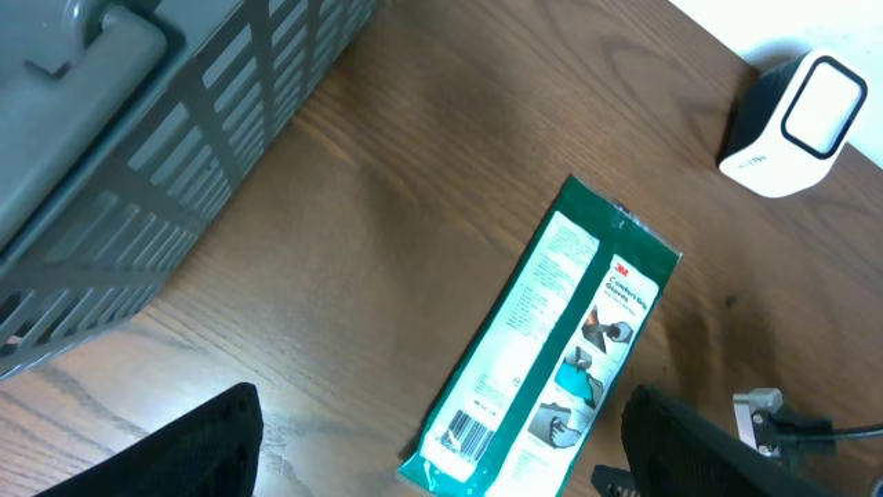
The distance from the fingertips to the green package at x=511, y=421 is 301 mm.
The distance from the fingertips to the grey basket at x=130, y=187 is 126 mm.
